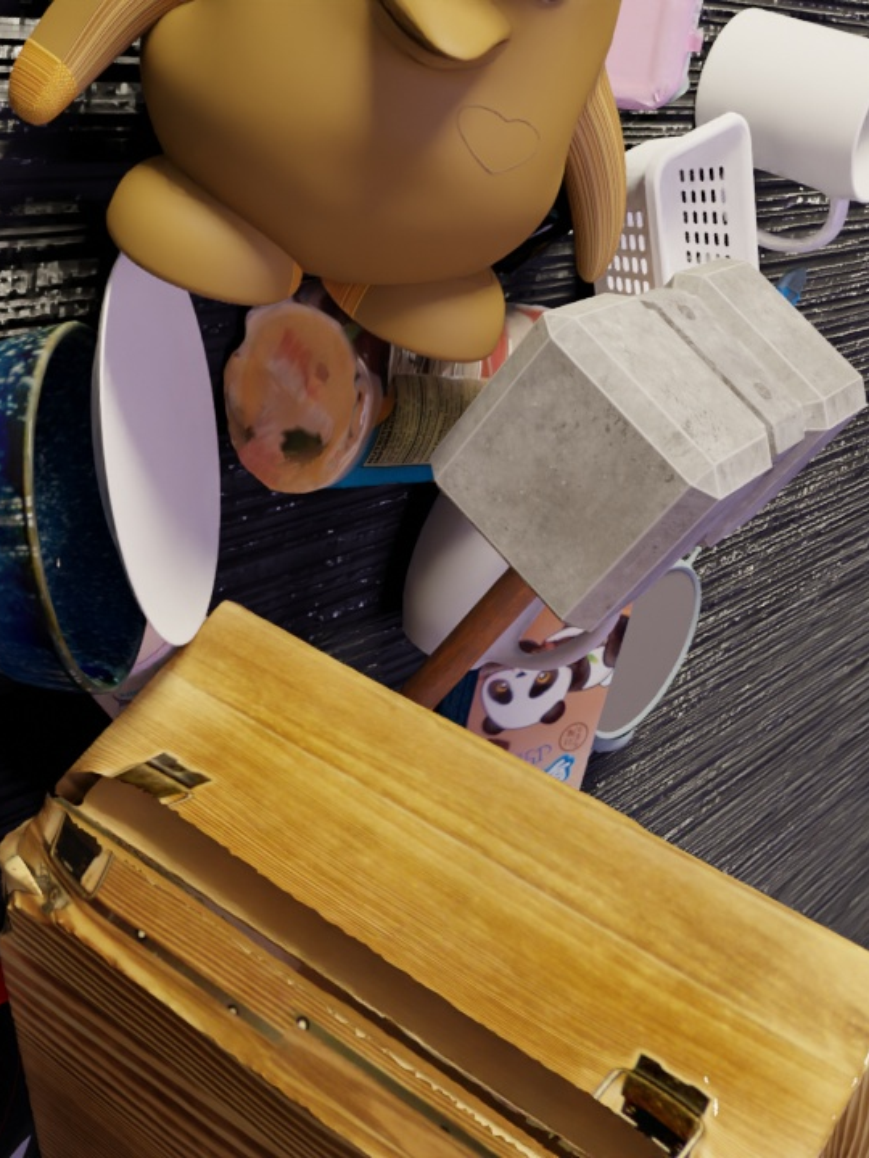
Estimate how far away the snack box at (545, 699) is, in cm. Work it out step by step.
Edges: (628, 607), (575, 787)
Real size ≈ 10.2 cm
Apparent size = √((628 - 575)² + (787 - 607)²) = 188 px
Focal length ≈ 1480 px
Depth = focal length × real size / apparent size = 1480 × 10.2 / 188 = 80.3 cm
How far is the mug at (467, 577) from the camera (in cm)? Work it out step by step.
Edges: (436, 498), (436, 648)
Real size ≈ 7.1 cm
Apparent size = 648 - 498 = 150 px
Depth = focal length × real size / apparent size = 1480 × 7.1 / 150 = 70.1 cm
